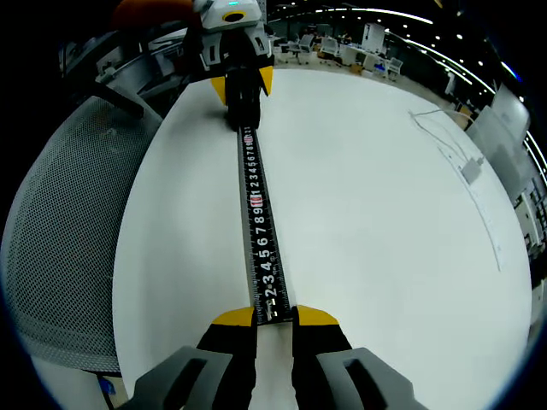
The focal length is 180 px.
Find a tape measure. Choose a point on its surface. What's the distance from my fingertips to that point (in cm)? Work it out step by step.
Where the fingertips would meet: at (281, 299), depth ≈ 12.5 cm
Tape measure: at (267, 279), depth ≈ 12.3 cm
Ahead = object depth - fingertip depth = 12.3 - 12.5 = -0.2 cm
Right of the fingertips ≈ -1.0 cm
Down from the fingertips ≈ -1.7 cm
Straight-line distance = √(ahead² + right² + down²) = √((-0.2)² + (-1.0)² + (-1.7)²) = 2.0 cm
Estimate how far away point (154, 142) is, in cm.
22.7
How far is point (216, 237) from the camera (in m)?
0.15
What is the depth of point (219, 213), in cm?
16.3
